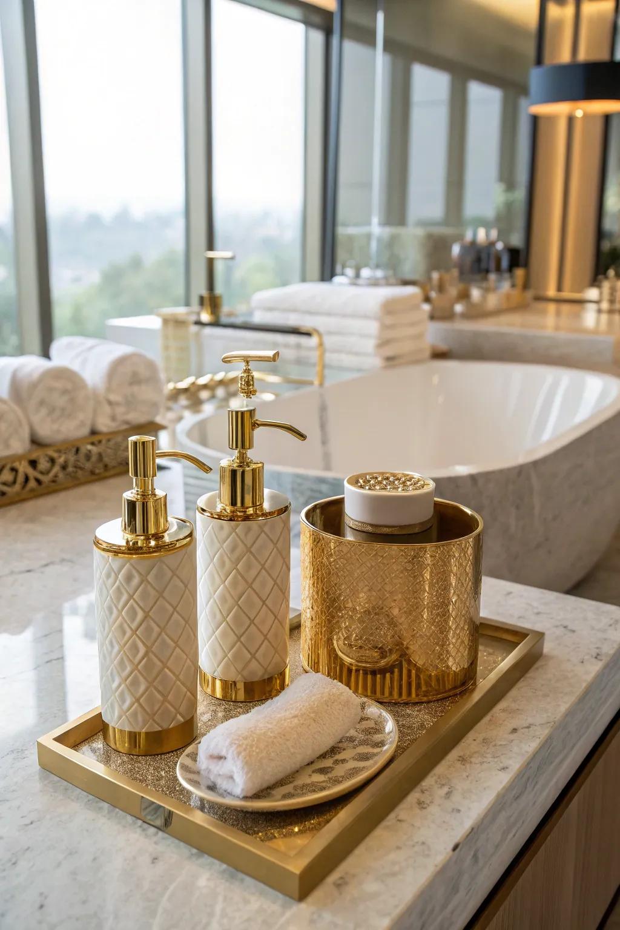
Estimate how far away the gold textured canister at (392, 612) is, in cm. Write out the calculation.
Opposite edges: (435, 500), (434, 699)
Actual size ≈ 15.1 cm
Size in pixels = √((435 − 434)² + (699 − 500)²) = 199 px
Focal length ≈ 910 px
Distance = focal length × actual size / size in pixels = 910 × 15.1 / 199 = 69.1 cm
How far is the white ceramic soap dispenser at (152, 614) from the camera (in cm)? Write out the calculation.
Opposite edges: (154, 437), (136, 754)
Actual size ≈ 20.9 cm
Size in pixels = √((154 − 136)² + (754 − 437)²) = 318 px
Distance = focal length × actual size / size in pixels = 910 × 20.9 / 318 = 59.8 cm
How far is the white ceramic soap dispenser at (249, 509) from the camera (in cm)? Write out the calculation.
Opposite edges: (262, 351), (238, 702)
Actual size ≈ 25.5 cm
Size in pixels = √((262 − 238)² + (702 − 351)²) = 352 px
Distance = focal length × actual size / size in pixels = 910 × 25.5 / 352 = 65.9 cm
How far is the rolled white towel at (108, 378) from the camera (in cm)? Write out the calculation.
Opposite edges: (51, 360), (154, 361)
Actual size ≈ 17.2 cm
Size in pixels = √((154 − 51)² + (361 − 360)²) = 103 px
Distance = focal length × actual size / size in pixels = 910 × 17.2 / 103 = 152.0 cm
